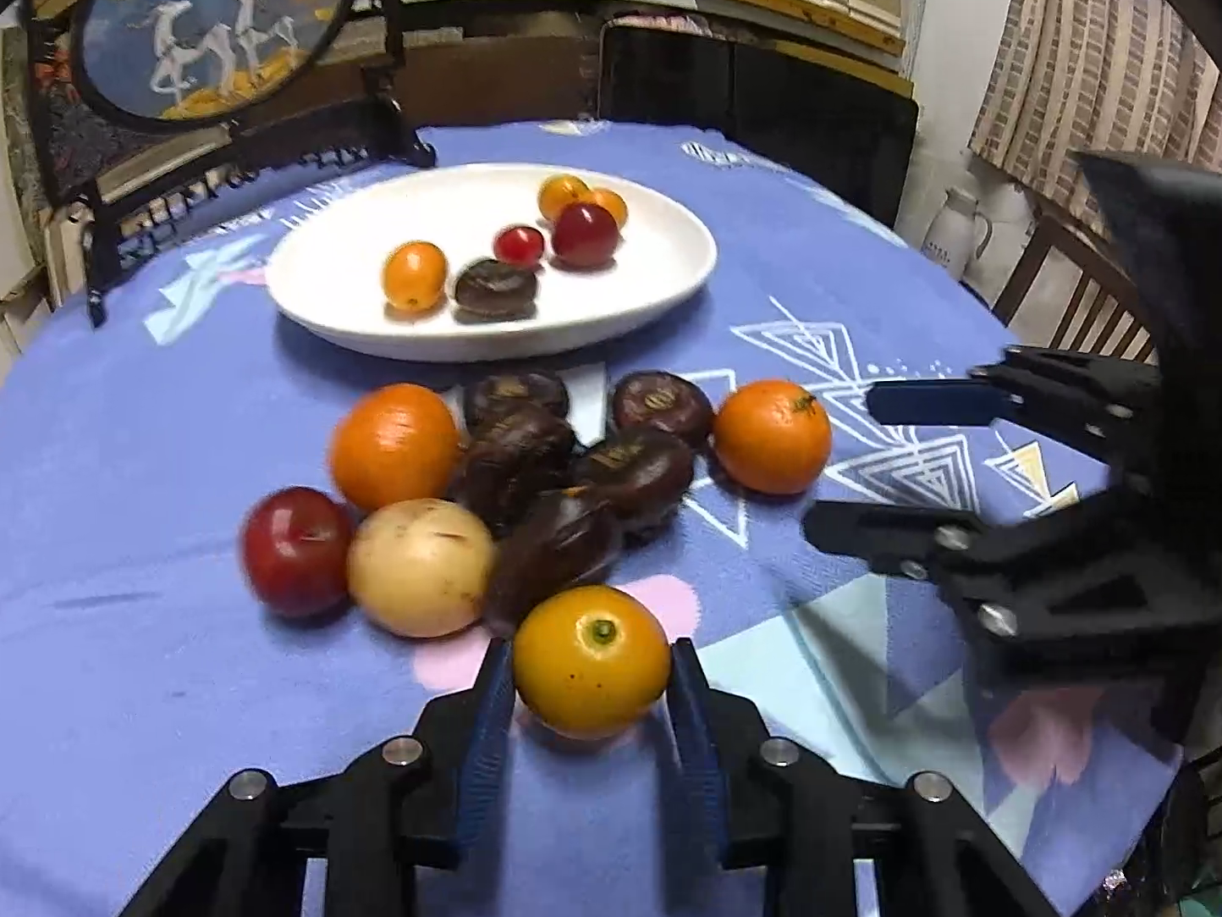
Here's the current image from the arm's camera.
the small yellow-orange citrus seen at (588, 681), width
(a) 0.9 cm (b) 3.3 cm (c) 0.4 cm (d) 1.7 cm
(b) 3.3 cm
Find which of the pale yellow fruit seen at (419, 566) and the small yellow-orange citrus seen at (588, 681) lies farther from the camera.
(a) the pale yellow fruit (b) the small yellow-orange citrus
(a) the pale yellow fruit
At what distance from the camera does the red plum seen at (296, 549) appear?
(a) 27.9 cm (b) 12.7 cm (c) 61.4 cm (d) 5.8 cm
(b) 12.7 cm
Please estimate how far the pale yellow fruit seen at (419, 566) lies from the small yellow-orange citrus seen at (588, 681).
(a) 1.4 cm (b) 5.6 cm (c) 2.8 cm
(b) 5.6 cm
